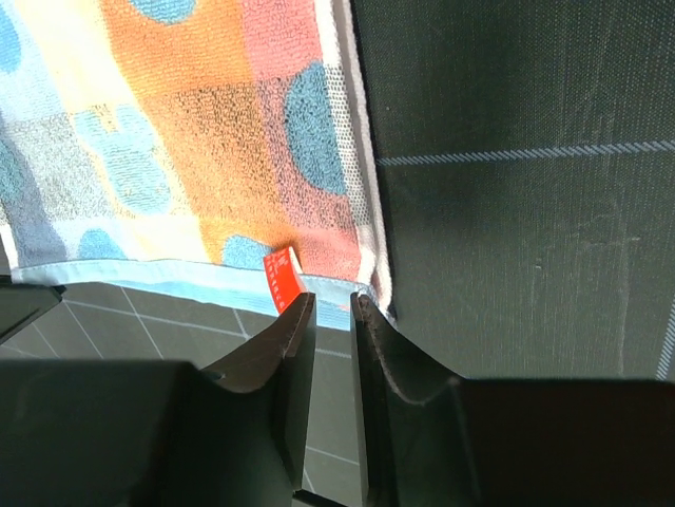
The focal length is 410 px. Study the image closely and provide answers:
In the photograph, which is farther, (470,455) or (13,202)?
(13,202)

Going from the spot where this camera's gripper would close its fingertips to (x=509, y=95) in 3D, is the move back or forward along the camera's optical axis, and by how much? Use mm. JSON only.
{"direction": "back", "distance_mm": 25}

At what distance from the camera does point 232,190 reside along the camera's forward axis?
0.187 m

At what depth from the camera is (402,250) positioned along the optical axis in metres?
0.174

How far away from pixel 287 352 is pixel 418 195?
90 millimetres

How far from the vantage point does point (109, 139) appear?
20.8cm

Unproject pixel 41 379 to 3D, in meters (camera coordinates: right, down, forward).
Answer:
(-0.024, 0.010, 0.034)

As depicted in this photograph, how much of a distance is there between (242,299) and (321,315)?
53mm

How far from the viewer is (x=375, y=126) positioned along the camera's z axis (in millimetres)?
149

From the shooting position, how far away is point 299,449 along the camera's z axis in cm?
10.3

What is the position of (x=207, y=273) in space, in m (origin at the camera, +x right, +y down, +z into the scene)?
(-0.074, 0.011, 0.231)

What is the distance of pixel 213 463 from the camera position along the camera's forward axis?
1.80 inches

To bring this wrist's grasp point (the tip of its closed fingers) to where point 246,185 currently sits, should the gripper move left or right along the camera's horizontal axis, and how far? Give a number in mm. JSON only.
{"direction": "left", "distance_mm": 38}

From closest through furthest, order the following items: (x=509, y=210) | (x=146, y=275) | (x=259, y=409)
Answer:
(x=259, y=409), (x=509, y=210), (x=146, y=275)

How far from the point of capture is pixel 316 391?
0.858 ft

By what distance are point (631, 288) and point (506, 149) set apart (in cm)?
6.5

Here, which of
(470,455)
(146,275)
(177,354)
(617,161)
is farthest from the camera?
(177,354)

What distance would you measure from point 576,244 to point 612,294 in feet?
0.076

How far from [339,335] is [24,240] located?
21.7cm

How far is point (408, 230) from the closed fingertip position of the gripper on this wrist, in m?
0.045

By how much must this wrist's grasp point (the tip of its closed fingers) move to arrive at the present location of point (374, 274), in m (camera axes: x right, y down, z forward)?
(0.018, -0.009, 0.029)

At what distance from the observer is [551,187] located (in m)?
0.134

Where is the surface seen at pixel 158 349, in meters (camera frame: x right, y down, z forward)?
(-0.145, 0.077, 0.331)

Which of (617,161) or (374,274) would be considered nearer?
(617,161)

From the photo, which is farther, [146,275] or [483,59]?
[146,275]

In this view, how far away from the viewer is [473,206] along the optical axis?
0.489 ft
